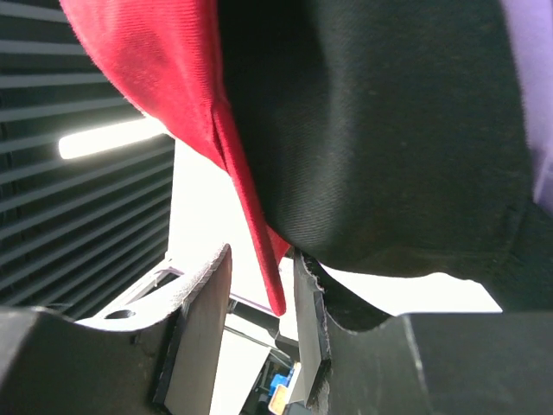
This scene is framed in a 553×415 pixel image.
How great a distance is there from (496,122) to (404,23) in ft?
0.100

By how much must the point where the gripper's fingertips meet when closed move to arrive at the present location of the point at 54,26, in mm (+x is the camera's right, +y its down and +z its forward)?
(-1136, -976, 1573)

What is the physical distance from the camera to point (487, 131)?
78mm

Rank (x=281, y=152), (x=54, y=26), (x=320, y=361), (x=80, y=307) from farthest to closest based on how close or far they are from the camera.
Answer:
(x=80, y=307)
(x=54, y=26)
(x=281, y=152)
(x=320, y=361)

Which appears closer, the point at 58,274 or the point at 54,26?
the point at 54,26

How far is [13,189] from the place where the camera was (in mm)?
1879

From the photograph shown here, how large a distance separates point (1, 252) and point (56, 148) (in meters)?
0.669

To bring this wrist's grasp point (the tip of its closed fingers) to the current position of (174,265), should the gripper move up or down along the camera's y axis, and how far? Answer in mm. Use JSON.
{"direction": "down", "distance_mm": 155}

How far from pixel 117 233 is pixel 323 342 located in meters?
3.018

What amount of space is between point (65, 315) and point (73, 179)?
106.9 centimetres

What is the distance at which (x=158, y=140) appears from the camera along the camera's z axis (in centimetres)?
291.2

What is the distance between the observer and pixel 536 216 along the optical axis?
0.089m

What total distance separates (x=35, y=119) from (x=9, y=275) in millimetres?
944

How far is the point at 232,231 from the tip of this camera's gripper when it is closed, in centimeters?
85.0

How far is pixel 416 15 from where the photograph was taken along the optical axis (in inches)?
2.77

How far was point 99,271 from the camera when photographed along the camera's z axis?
8.972 ft

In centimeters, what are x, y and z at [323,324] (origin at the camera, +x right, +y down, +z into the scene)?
(1.0, 2.4, 7.2)

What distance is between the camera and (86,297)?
2.695 meters

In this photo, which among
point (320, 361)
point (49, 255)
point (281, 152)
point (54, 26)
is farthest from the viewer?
point (49, 255)

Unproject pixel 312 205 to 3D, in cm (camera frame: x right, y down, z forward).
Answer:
(1.1, -0.2, 10.5)

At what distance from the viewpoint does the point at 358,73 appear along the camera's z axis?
7.8 centimetres

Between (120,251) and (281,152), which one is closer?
(281,152)

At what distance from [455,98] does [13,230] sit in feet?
7.879

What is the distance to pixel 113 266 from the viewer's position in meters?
2.856

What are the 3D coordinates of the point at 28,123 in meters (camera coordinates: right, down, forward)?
(-1.343, -0.486, 1.813)

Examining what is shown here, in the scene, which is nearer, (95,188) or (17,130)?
(17,130)

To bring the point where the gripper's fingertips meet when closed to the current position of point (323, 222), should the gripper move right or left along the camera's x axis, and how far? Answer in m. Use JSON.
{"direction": "right", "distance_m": 0.021}
